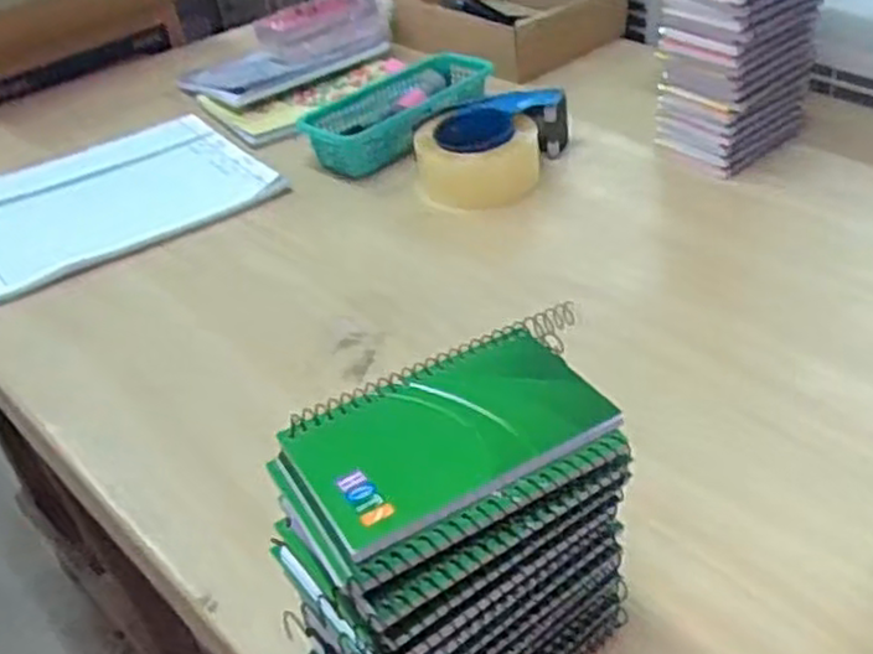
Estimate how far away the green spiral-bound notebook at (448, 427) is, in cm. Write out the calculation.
Edge pixels: (315, 503), (572, 367)
Actual size ≈ 13.0 cm
Size in pixels = √((572 - 315)² + (503 - 367)²) = 291 px
Focal length ≈ 880 px
Depth = focal length × actual size / size in pixels = 880 × 13.0 / 291 = 39.3 cm
